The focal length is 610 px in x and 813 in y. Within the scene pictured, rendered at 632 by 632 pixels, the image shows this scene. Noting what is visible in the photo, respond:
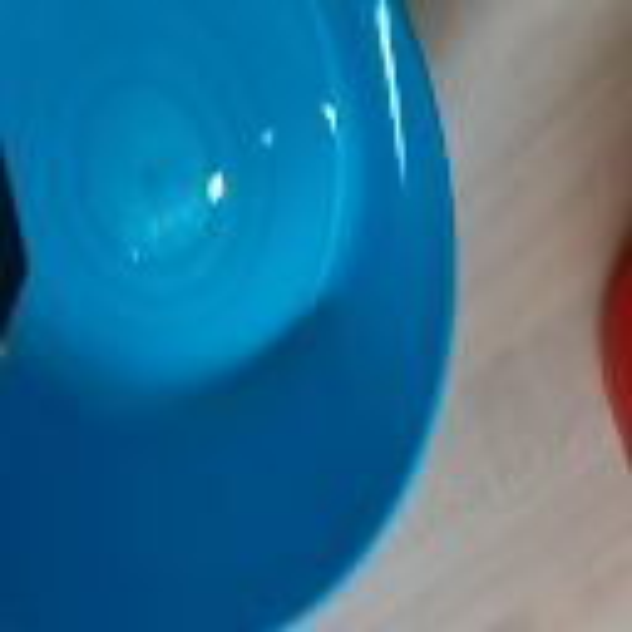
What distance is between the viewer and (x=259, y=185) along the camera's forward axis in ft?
0.489

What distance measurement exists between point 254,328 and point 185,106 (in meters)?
0.044

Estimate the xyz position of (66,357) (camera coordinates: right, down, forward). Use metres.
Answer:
(-0.066, 0.009, 0.161)

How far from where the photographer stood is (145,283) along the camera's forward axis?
0.518 feet

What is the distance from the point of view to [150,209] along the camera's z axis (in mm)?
151

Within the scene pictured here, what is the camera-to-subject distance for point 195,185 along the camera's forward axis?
0.149 metres

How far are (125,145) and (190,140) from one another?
0.015m

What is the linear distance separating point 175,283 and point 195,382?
0.066 ft

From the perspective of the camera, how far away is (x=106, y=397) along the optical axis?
6.38 inches

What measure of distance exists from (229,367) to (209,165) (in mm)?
39

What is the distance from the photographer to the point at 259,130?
14.4cm

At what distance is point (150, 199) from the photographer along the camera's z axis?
0.150 m

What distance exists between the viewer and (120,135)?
145mm

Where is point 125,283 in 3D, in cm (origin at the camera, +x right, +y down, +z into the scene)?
(-4.9, -0.6, 15.8)

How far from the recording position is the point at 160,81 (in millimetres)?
141

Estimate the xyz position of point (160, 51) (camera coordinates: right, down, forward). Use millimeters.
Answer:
(-35, -45, 139)

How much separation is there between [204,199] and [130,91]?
0.081 feet

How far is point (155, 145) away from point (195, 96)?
13 mm
